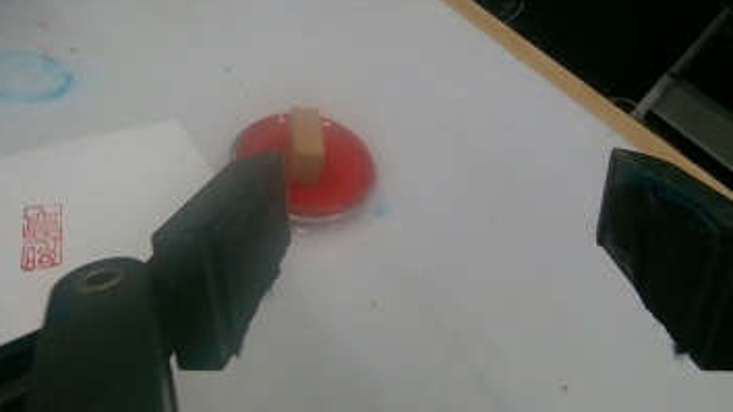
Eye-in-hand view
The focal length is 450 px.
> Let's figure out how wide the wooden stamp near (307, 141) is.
1.7 centimetres
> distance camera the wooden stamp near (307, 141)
22.4 centimetres
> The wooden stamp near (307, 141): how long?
4.0 centimetres
